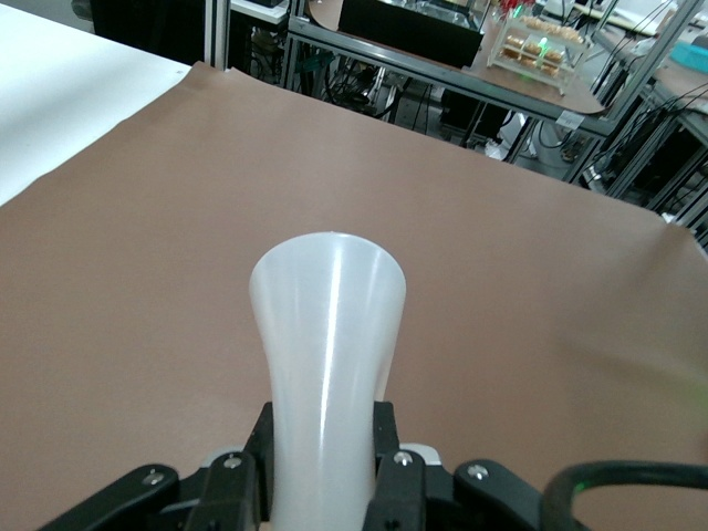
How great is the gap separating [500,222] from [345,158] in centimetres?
31.9

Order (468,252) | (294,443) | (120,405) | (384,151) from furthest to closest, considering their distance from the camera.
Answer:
(384,151), (468,252), (120,405), (294,443)

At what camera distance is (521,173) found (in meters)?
0.983

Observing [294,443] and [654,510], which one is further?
[654,510]

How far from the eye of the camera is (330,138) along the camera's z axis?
86.7 centimetres

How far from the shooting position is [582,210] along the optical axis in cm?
93.1

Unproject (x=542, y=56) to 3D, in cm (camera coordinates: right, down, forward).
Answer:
(71.1, -80.4, 162.2)

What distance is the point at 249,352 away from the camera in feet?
1.558

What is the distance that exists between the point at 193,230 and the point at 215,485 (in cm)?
52.5

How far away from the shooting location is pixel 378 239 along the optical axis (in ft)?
2.219

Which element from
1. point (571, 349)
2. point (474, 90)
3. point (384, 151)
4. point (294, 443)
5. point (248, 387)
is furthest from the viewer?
point (474, 90)

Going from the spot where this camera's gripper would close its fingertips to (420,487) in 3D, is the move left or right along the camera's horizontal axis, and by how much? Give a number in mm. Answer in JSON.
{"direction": "right", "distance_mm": 26}

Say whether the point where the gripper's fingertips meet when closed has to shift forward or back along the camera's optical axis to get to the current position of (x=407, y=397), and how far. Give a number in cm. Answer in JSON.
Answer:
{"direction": "forward", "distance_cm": 32.2}

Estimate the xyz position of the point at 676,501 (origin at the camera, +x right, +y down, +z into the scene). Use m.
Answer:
(0.361, 0.265, 0.480)

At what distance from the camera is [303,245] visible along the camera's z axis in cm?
18.0

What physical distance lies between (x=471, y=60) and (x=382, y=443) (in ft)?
5.373

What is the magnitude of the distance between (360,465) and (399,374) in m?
0.388

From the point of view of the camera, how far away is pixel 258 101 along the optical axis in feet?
2.953

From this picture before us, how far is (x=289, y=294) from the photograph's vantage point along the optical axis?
165mm

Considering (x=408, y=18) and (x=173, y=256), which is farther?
(x=408, y=18)

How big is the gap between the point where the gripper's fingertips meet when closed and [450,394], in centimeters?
37.2

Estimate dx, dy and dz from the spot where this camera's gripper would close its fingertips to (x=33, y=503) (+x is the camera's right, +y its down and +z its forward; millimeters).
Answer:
(-241, 125, 168)

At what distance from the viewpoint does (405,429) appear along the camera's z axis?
0.458 m

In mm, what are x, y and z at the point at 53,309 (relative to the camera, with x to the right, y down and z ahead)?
(-322, 45, 450)

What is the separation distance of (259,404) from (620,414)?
45.7 cm

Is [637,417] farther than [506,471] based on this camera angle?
Yes
